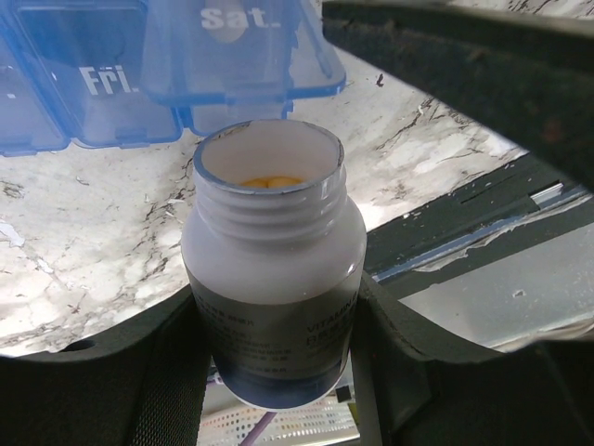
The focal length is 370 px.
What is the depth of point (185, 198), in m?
0.156
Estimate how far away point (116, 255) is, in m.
0.183
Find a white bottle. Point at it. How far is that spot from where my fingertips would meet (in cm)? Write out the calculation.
Where the fingertips would meet: at (282, 273), depth ≈ 14.9 cm
White bottle: at (273, 255), depth ≈ 8.1 cm
Ahead = object depth - fingertip depth = 8.1 - 14.9 = -6.8 cm
Right of the fingertips ≈ 0.1 cm
Down from the fingertips ≈ -1.2 cm
Straight-line distance = sqrt(ahead^2 + right^2 + down^2) = sqrt((-6.8)^2 + 0.1^2 + (-1.2)^2) = 6.9 cm
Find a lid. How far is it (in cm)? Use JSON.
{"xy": [30, 132], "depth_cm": 8.8}
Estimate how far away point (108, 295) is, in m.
0.218
